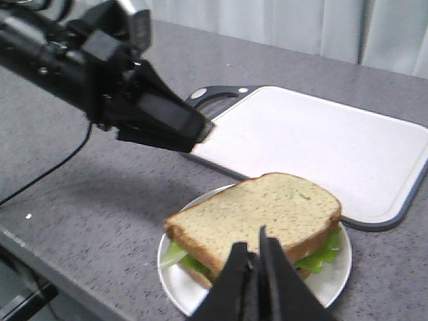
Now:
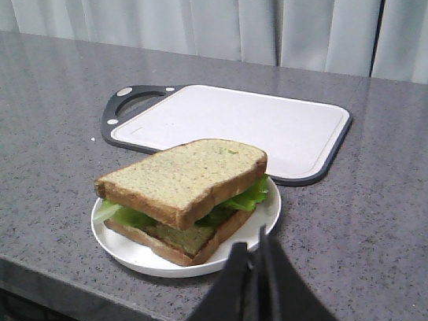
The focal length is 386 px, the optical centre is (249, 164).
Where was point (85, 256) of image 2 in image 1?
[150, 292]
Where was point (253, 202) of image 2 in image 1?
[322, 262]
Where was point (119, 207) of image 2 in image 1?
[185, 253]
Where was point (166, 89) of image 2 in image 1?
[239, 90]
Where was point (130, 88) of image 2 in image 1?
[204, 89]
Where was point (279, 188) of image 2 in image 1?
[350, 232]
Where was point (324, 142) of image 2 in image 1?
[405, 175]
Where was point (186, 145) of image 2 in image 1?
[256, 181]
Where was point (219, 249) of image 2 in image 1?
hidden
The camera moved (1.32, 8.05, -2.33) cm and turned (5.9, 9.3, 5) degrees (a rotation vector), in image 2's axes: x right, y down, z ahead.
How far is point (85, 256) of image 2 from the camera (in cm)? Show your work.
In image 1: (150, 292)
Lens distortion: small
Without the rotation = (150, 292) rotated by (-5.9, -9.3, -5) degrees = (89, 359)
Disparity in y = 359 - 256 = 103 px
Pixels from centre = 359 - 164 = 195 px
Depth = (focal length · move down - pixels from centre · move ahead) / disparity = (386 · 8.05 - 195 · (-2.33)) / 103 = (3107.3 - (-454.35)) / 103 = 3561.65 / 103 = 34.6 cm
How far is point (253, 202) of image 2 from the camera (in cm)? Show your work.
In image 1: (322, 262)
Lens distortion: small
Without the rotation = (322, 262) rotated by (-5.9, -9.3, -5) degrees = (270, 299)
Disparity in y = 299 - 202 = 97 px
Pixels from centre = 299 - 164 = 135 px
Depth = (focal length · move down - pixels from centre · move ahead) / disparity = (386 · 8.05 - 135 · (-2.33)) / 97 = (3107.3 - (-314.55)) / 97 = 3421.85 / 97 = 35.3 cm
